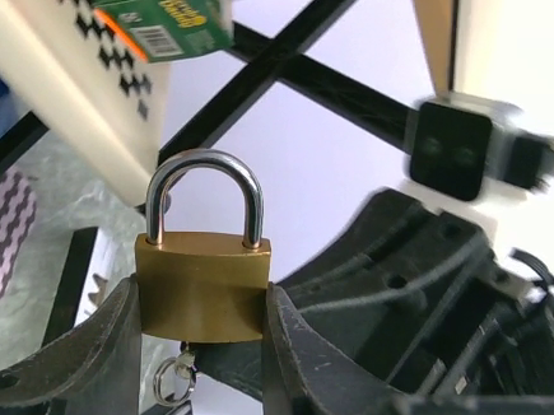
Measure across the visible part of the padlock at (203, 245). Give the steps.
Physical span ≈ 3.6 cm
Endpoints: (135, 245), (269, 245)
Apparent span = 269 − 135 = 134 px
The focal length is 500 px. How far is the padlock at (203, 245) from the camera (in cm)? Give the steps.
Depth = focal length × physical span / apparent span = 500 × 3.6 / 134 = 13.4 cm
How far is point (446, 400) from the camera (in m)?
0.034
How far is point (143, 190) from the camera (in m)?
0.326
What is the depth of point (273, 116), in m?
0.863
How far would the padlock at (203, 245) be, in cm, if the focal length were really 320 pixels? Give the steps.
Depth = focal length × physical span / apparent span = 320 × 3.6 / 134 = 8.6 cm
